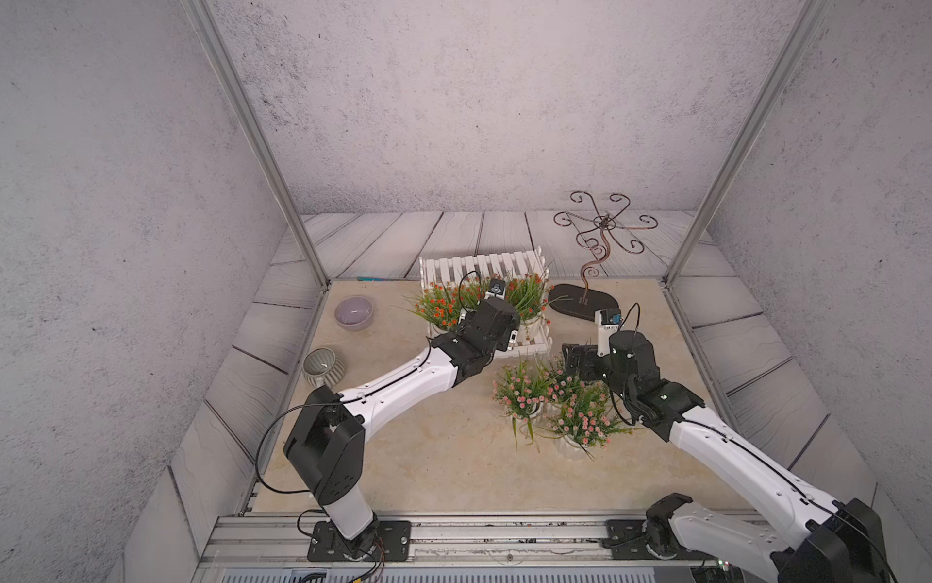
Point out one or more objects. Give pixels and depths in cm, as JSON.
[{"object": "bronze wire scroll stand", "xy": [605, 224], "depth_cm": 92.3}, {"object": "purple ceramic bowl", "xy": [352, 313], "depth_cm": 110.3}]
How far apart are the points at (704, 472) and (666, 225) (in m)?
0.691
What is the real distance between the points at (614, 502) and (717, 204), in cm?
83.1
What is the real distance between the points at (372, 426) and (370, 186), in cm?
74.8
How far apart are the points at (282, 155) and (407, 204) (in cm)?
33.3
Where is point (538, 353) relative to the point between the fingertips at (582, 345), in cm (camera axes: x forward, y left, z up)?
2.6, 9.4, -2.2
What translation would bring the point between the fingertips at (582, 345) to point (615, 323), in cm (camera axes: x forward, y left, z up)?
-12.6, -2.5, 5.6
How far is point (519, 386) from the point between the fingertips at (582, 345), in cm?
16.9
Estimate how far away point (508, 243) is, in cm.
116.6
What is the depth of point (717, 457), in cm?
49.1
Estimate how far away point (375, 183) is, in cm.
100.9
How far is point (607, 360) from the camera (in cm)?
69.4
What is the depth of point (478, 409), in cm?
94.3
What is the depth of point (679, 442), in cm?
53.8
